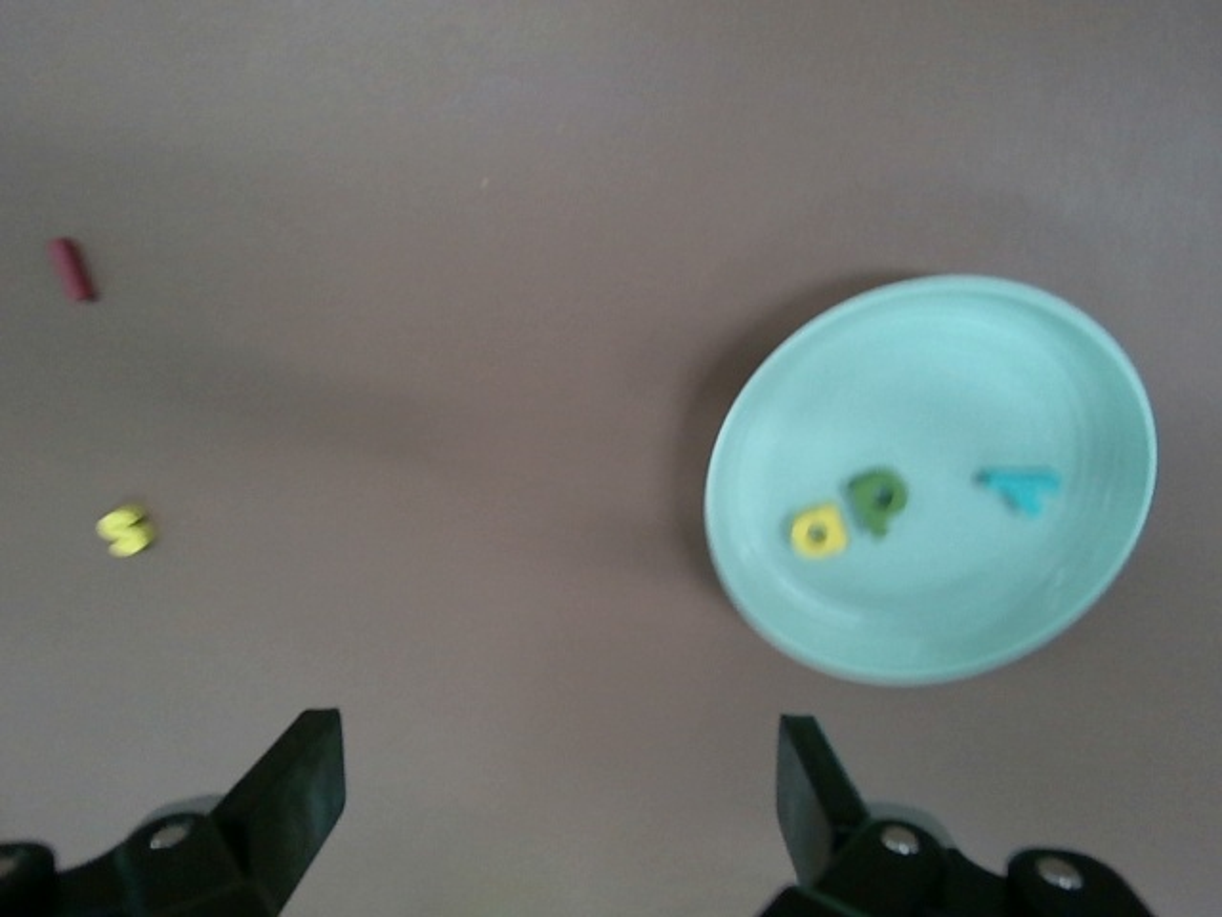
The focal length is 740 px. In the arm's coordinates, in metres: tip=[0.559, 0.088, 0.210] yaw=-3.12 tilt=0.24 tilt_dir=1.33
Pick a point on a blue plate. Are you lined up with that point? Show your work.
Blue plate: pixel (944, 383)
Spot straight below the gripper: (617, 434)
Error right in the image ≈ 0.151 m
Error up in the image ≈ 0.030 m
Image right, in the arm's axes = (cos(yaw), sin(yaw)) = (cos(-3.12), sin(-3.12)) = (-1.000, -0.022)
Image up, in the arm's axes = (-sin(yaw), cos(yaw)) = (0.022, -1.000)
Move = error right × image right + error up × image up = 0.151 × (-1.000, -0.022) + 0.030 × (0.022, -1.000) = (-0.150, -0.033) m
Target = tip + move = (0.559, 0.088) + (-0.150, -0.033) = (0.409, 0.055) m
Distance to move = √((-0.150)² + (-0.033)²) = 0.154 m
Lined up (within 0.02 m)? 0.154 ≥ 0.02, so no
